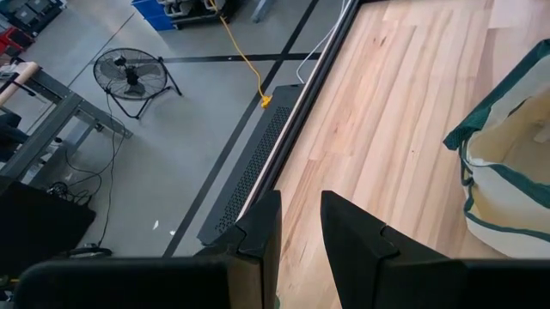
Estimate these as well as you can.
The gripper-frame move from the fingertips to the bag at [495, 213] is 18.1 centimetres to the right, 7.4 centimetres down and 11.5 centimetres forward.
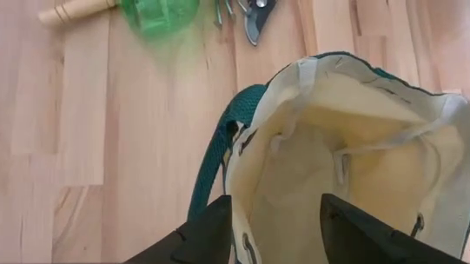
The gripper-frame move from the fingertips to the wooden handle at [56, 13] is 21.4 centimetres to the left, 9.4 centimetres up and 22.6 centimetres forward.
